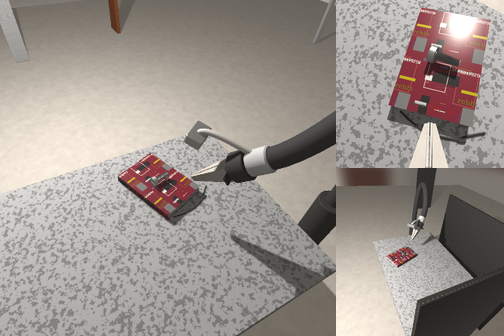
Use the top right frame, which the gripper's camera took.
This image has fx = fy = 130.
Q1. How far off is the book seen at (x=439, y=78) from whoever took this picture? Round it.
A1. about 23 centimetres

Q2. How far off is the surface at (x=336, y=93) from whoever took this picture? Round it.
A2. about 28 centimetres

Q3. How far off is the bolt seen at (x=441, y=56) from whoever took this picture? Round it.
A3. about 22 centimetres

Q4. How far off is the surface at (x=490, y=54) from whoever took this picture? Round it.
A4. about 26 centimetres

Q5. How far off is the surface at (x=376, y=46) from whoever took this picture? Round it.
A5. about 30 centimetres

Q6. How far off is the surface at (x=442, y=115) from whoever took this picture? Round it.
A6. about 22 centimetres

